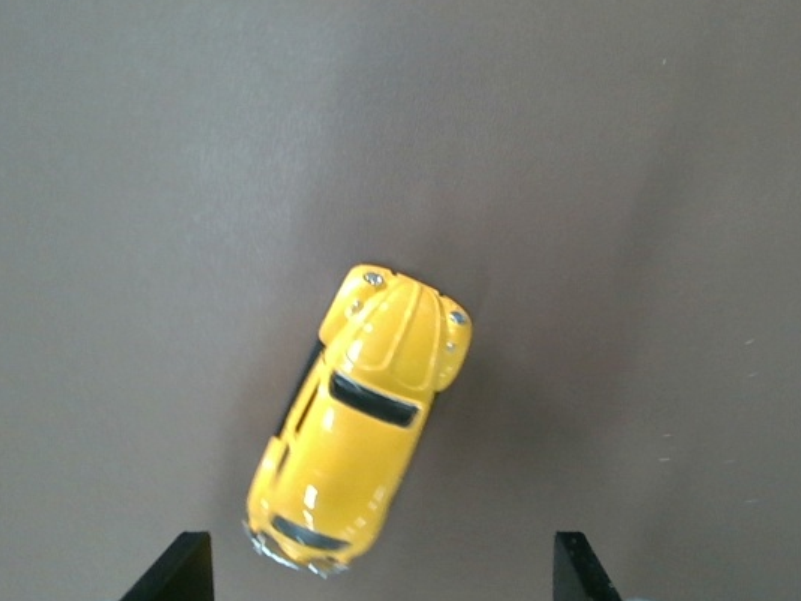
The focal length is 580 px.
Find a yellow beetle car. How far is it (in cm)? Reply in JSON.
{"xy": [394, 337], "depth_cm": 18.2}
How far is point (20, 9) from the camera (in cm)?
18.1
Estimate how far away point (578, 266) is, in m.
0.21
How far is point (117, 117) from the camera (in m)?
0.19
